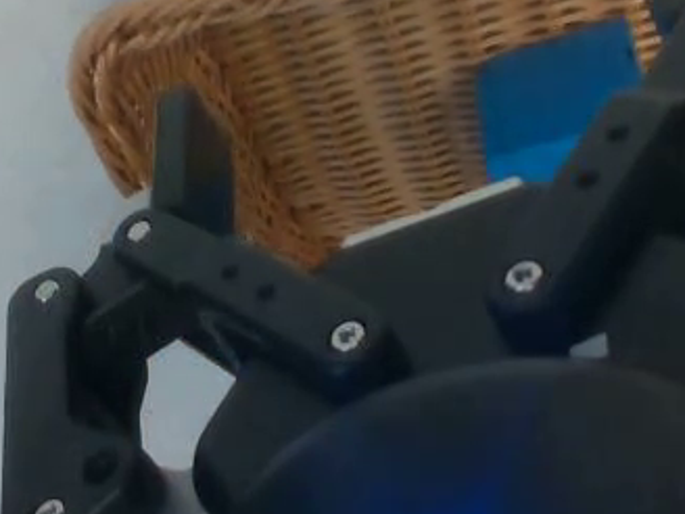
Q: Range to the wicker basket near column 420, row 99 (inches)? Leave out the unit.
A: 17.2
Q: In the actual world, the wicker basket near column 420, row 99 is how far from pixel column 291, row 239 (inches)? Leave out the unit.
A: 3.1
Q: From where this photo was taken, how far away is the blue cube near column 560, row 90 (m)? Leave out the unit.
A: 0.399
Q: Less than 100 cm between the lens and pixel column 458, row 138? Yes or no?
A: yes
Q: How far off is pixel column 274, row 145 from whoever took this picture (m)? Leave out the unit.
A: 0.454
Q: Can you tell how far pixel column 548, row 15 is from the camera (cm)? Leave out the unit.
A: 41.4
